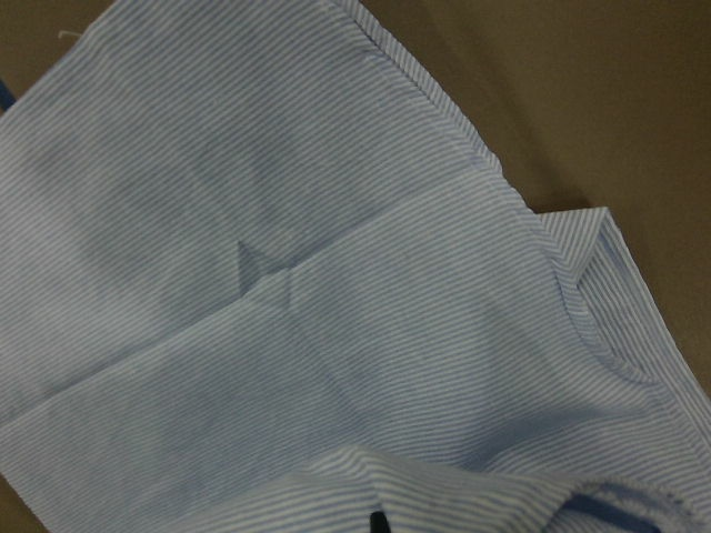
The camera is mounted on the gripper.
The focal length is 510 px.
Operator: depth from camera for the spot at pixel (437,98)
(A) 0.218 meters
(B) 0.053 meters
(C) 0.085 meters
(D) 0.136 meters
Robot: A
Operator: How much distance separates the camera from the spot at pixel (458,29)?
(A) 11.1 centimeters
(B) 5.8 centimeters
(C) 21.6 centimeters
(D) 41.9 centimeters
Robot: C
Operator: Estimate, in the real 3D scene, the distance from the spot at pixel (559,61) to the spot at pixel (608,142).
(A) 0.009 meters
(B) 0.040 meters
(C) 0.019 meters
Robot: B
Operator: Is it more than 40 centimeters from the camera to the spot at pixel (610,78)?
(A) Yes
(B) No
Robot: B
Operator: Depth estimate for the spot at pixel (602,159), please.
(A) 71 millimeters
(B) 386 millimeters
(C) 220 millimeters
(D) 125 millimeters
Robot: C
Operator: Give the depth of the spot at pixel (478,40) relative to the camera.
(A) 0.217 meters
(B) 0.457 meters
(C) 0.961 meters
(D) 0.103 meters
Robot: A
